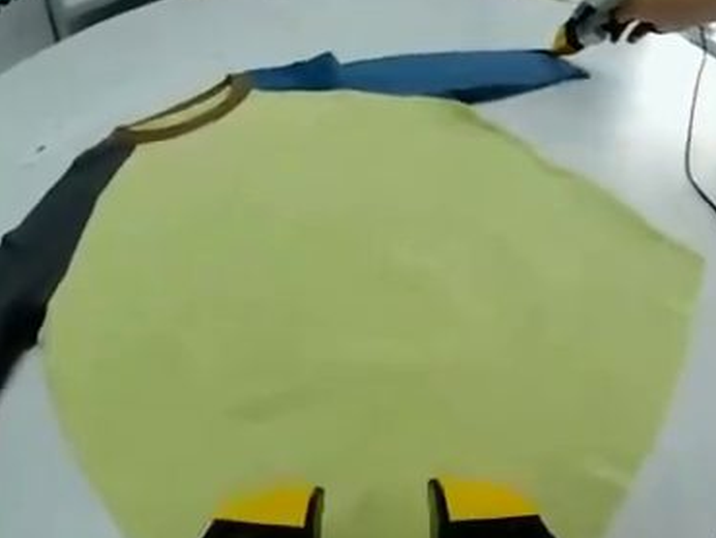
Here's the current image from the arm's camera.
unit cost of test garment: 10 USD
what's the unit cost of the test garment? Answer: 10 USD
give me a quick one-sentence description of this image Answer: A wrist or gripper camera looks down at a yellow-green long-sleeved shirt with one blue and one dark sleeve, spread on a white table while another gripper reaches the end of the blue sleeve.
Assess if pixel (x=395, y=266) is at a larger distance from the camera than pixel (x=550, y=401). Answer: yes
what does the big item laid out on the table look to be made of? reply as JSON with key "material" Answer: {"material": "fabric"}
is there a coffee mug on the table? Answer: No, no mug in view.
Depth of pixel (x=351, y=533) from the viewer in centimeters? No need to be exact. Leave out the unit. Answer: 13
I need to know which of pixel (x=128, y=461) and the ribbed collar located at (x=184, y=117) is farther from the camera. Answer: ribbed collar located at (x=184, y=117)
